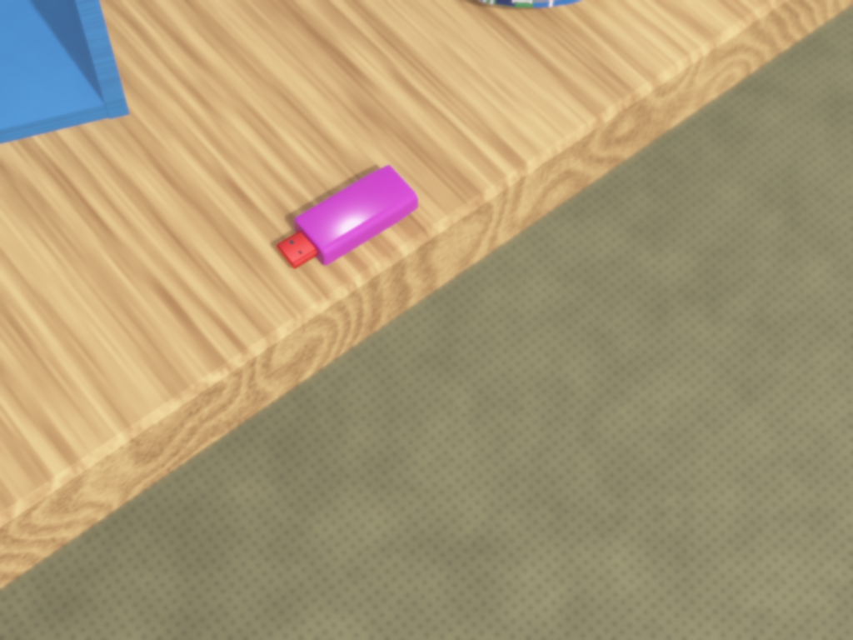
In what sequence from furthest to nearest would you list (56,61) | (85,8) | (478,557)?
(478,557), (56,61), (85,8)

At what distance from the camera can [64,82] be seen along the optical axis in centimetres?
36.2

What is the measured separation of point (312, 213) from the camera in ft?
1.114

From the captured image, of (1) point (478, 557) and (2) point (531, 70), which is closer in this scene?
(2) point (531, 70)

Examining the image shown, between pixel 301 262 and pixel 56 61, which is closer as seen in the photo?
pixel 301 262

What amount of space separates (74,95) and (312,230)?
0.077m

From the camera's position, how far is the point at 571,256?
51.46 inches

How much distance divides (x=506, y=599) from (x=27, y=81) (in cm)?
84.1

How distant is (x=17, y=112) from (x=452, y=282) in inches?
37.10

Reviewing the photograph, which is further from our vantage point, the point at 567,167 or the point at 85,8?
the point at 567,167

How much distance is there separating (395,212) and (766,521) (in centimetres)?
90.2

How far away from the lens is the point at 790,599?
3.728 ft

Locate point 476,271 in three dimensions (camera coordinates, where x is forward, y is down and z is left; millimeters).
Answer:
(1297, -45, -47)

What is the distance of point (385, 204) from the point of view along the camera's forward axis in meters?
0.341

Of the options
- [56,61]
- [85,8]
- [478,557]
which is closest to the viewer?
[85,8]

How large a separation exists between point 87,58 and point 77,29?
1.1 centimetres

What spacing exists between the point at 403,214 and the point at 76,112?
0.294ft

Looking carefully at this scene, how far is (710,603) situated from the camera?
44.64 inches

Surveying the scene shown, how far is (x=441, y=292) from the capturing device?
1285mm

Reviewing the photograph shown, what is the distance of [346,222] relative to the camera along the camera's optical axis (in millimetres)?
338

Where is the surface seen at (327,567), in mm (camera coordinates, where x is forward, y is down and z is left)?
(1146, 204, 81)

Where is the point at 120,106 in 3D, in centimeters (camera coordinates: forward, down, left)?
(36.0, -5.5, 7.9)

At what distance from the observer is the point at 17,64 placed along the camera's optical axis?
365mm
